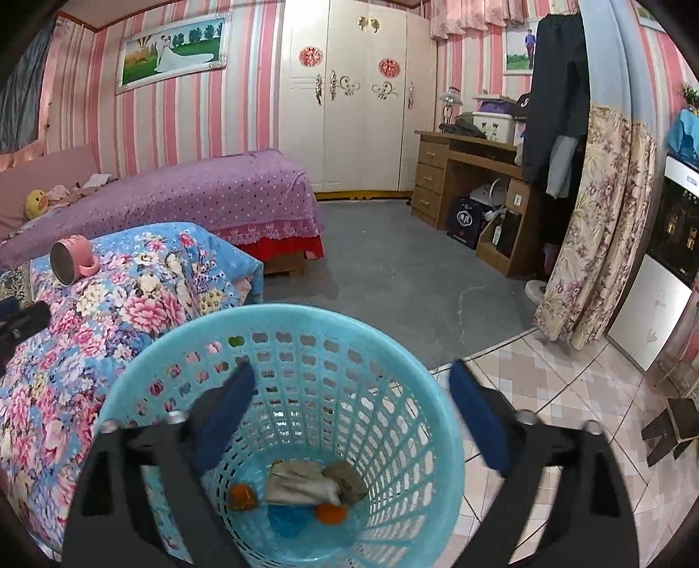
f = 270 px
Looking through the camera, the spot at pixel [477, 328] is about 0.982 meters away.
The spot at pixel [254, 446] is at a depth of 0.283 meters.
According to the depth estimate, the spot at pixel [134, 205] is 0.789 meters from the camera.
